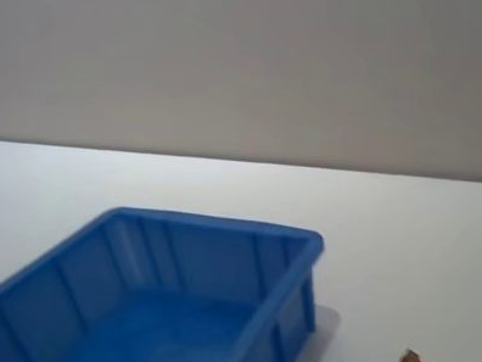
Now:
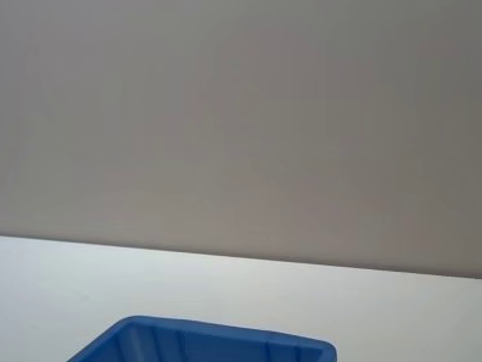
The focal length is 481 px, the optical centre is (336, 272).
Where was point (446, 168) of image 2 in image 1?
[452, 59]
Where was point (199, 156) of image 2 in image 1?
[188, 46]
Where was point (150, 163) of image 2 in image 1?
[137, 55]
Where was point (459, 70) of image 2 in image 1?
out of view
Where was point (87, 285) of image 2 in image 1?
[78, 185]
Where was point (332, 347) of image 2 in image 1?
[319, 236]
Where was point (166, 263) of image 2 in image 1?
[159, 164]
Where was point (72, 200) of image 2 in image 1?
[59, 97]
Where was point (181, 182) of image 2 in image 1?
[171, 76]
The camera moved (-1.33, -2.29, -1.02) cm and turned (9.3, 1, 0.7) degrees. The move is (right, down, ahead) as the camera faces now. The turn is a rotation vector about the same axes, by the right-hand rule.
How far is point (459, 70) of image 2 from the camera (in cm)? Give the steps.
In image 1: out of view, so can't triangulate
Depth by eye ~ 47.6 cm
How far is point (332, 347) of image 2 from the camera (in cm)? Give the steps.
In image 1: (319, 236)
Lens distortion: small
With the camera's turn undone = (319, 236) rotated by (-9.3, -1, -0.7) degrees = (311, 315)
Shift in y = 315 - 347 = -32 px
Pixels from centre = 315 - 272 = 43 px
Depth = (focal length * move down - pixels from centre * move ahead) / shift = (481 * (-2.29) - 43 * (-1.02)) / (-32) = (-1101.49 - (-43.86)) / (-32) = -1057.63 / (-32) = 33.1 cm
